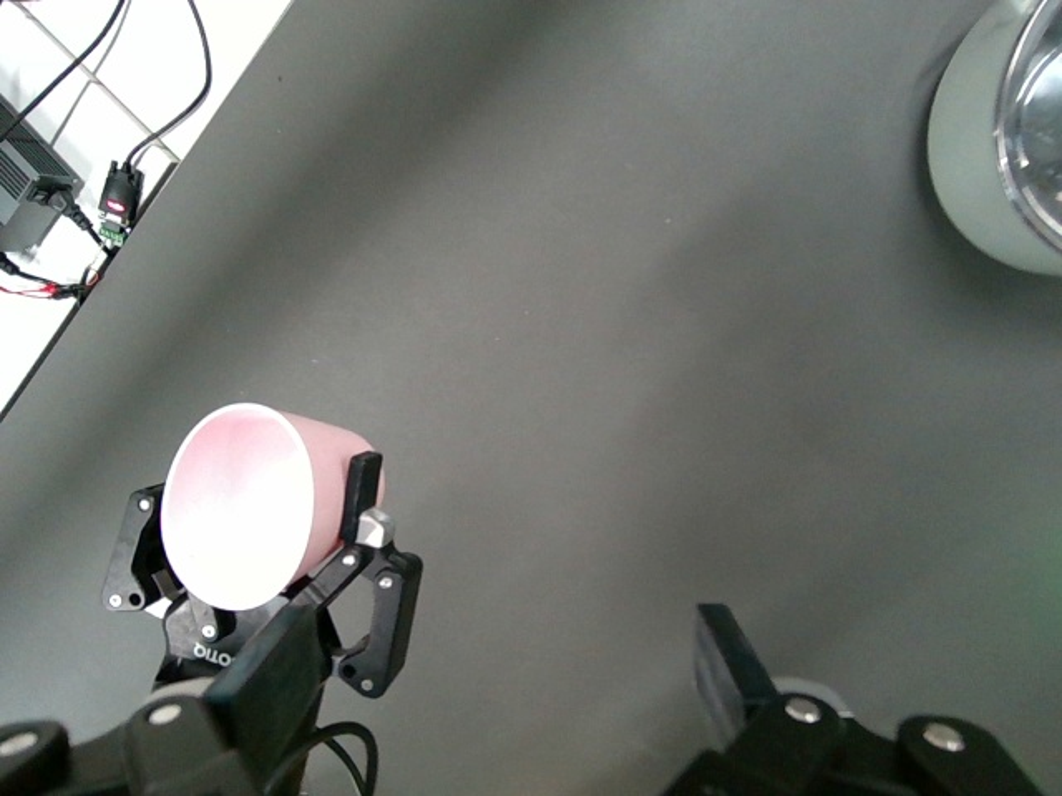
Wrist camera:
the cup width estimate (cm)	8.4
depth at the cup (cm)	31.8
